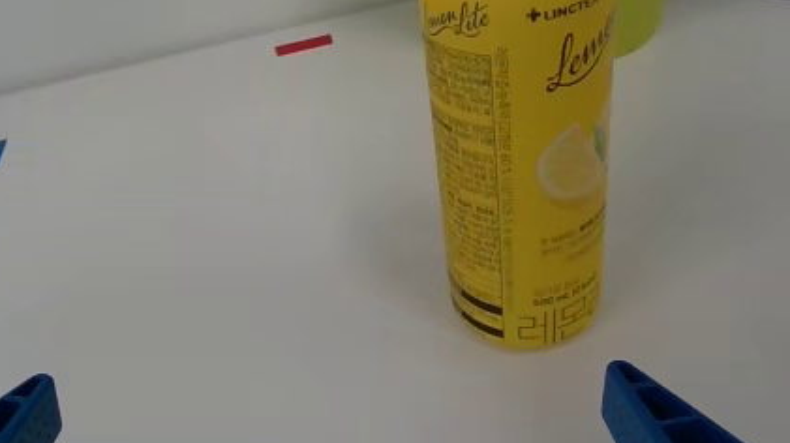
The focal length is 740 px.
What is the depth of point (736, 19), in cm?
50.7
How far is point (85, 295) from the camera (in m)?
0.390
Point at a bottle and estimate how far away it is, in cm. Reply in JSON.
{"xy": [516, 8], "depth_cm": 21.6}
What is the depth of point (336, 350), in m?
0.327
